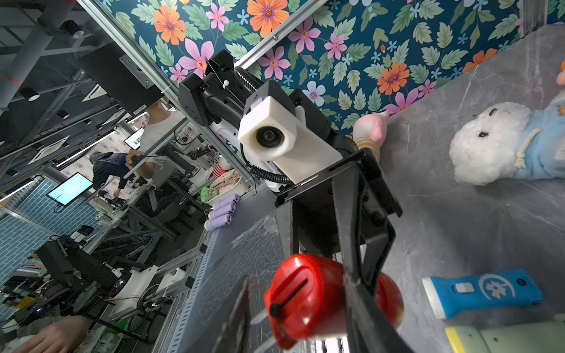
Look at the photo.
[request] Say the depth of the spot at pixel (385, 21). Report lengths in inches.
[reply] About 22.0 in
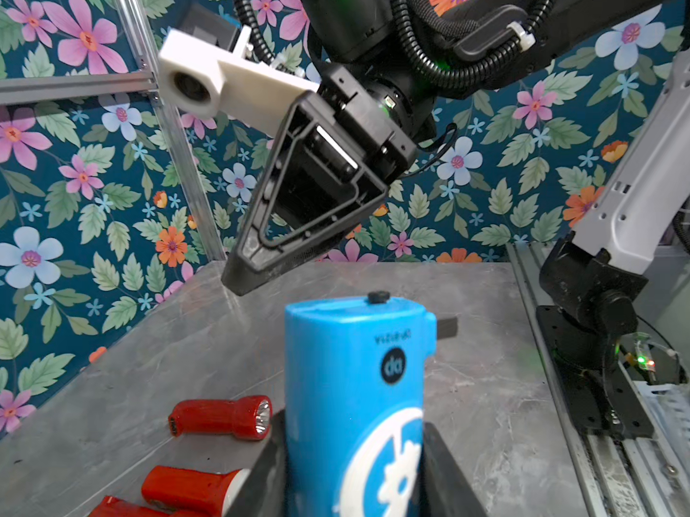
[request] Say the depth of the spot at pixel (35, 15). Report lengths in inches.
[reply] About 20.9 in
